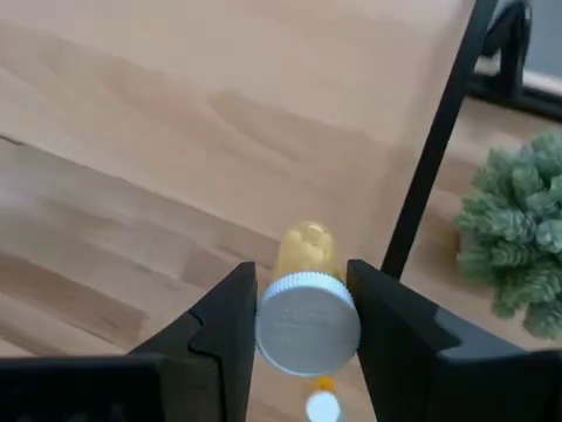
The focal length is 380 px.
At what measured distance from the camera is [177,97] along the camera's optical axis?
251 millimetres

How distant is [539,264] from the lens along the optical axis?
25.2 cm

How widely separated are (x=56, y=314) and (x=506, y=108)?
50.4cm

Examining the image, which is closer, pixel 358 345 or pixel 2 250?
pixel 358 345

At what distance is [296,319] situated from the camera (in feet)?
0.29

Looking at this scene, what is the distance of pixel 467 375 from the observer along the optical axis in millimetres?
52

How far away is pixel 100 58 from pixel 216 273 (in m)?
0.22

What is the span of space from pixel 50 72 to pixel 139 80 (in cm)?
6.7

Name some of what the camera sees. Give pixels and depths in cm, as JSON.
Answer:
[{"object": "yellowish medicine bottle", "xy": [306, 307], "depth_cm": 8.8}]

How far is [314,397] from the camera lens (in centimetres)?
30.5

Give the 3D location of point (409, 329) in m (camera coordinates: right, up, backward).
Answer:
(0.023, -0.021, -0.068)

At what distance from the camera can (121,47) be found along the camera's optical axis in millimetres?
258

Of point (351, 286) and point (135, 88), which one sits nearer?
point (351, 286)

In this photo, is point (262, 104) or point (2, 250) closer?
point (262, 104)

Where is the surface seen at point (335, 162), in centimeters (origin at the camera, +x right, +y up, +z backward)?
(3.4, 3.0, -23.9)

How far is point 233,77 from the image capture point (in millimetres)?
250

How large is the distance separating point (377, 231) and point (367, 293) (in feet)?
0.49

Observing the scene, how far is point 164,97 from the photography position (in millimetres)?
252
